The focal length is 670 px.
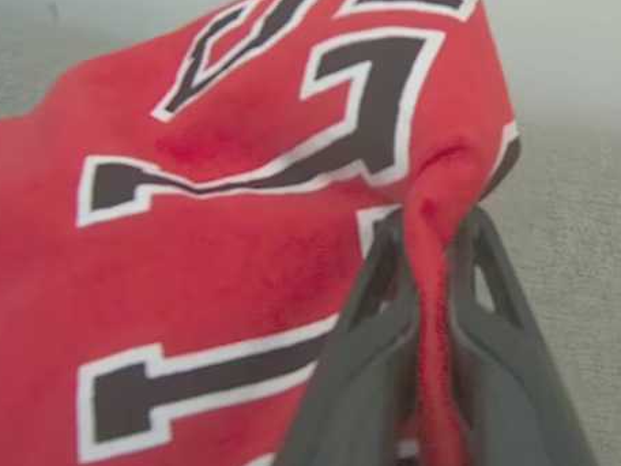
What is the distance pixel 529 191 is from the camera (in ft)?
0.82

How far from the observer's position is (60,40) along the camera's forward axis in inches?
12.13

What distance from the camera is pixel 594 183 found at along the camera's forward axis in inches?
10.15

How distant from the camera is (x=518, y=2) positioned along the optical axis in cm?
37.2

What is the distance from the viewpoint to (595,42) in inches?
14.85

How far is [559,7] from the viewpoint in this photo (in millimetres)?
368
